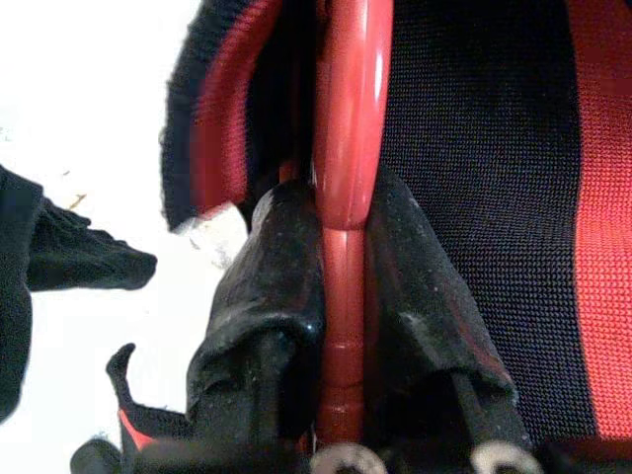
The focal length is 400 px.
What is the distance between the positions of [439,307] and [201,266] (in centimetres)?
64.0

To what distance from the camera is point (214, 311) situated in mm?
58

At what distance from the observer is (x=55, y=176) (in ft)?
2.306

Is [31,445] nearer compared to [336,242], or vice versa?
[336,242]

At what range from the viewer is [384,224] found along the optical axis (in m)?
0.064

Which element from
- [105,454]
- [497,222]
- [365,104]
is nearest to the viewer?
[365,104]

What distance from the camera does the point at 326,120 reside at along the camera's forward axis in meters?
0.061

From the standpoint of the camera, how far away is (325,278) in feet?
0.210

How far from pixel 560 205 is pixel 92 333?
685 millimetres

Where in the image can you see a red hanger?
(347,147)

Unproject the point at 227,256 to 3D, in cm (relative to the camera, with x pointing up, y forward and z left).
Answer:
(-4.8, 66.3, 14.3)

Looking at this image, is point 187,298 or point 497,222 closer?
point 497,222

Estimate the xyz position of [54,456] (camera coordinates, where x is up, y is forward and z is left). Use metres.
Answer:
(-0.334, 0.573, 0.374)

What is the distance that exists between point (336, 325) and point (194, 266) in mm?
632

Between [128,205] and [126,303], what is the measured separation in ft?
0.555

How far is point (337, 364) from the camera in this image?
0.063 meters

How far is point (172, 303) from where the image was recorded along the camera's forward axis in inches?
25.22

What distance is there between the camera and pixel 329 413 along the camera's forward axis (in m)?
0.064
